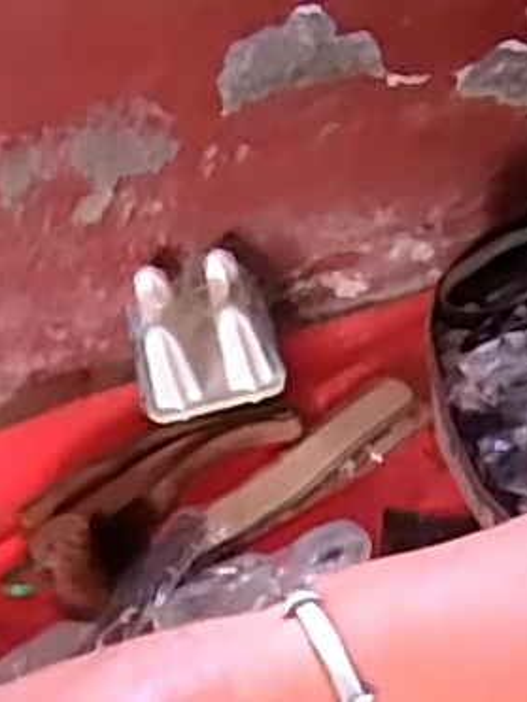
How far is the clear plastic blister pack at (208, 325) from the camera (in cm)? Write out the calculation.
Opposite edges: (211, 249), (251, 404)
Physical size ≈ 14.1 cm
Apparent size = sqrt((251 - 211)^2 + (404 - 249)^2) = 160 px
Focal length ≈ 1200 px
Depth = focal length * physical size / apparent size = 1200 * 14.1 / 160 = 105.8 cm
